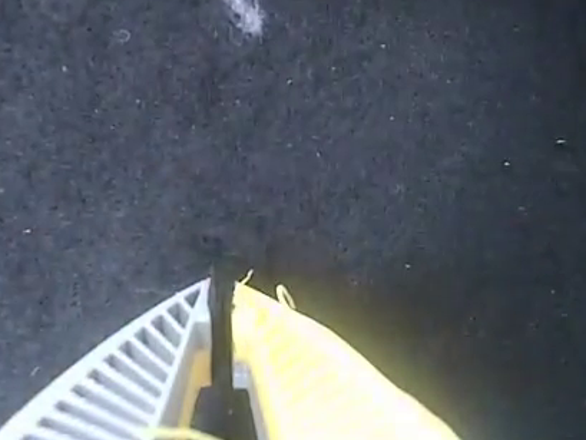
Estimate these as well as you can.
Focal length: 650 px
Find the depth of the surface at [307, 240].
It's 13.9cm away.
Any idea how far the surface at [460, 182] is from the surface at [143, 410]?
I get 8.3cm.
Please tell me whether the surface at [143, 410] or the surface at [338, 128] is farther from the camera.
It's the surface at [338, 128].
